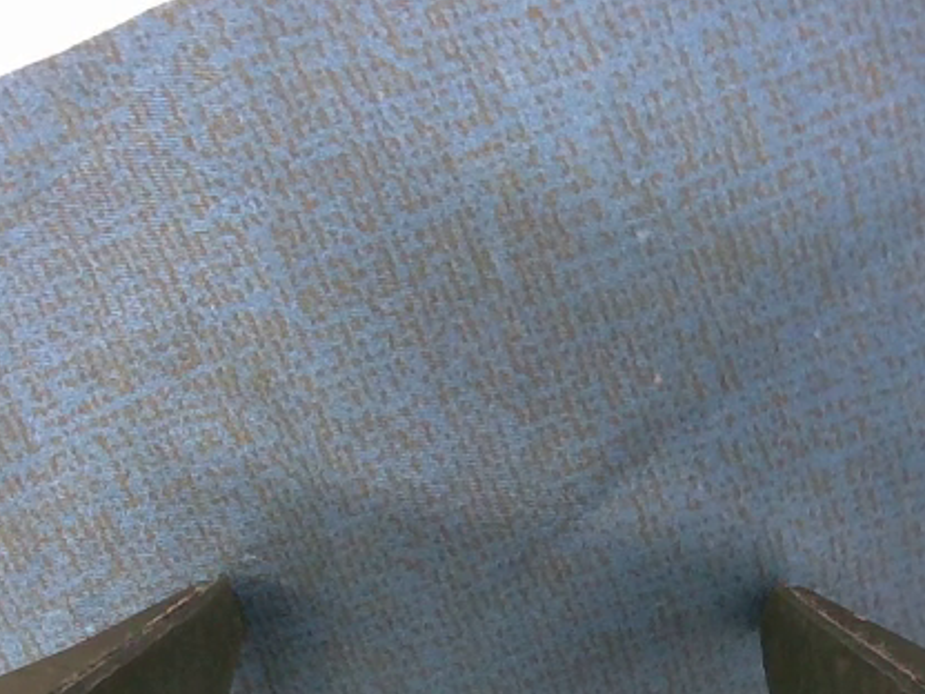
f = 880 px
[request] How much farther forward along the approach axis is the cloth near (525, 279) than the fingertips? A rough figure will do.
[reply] 0.03 meters
